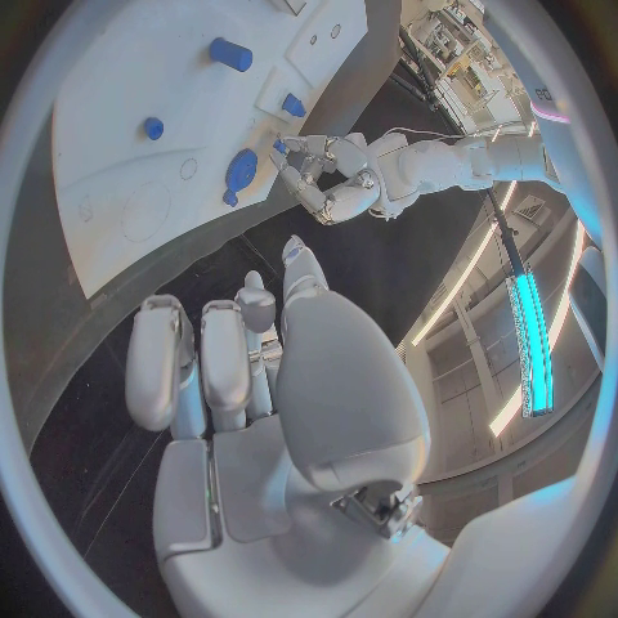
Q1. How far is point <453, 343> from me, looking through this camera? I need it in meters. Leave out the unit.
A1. 2.007

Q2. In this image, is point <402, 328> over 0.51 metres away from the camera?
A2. Yes

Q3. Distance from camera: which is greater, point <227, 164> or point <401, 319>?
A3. point <401, 319>

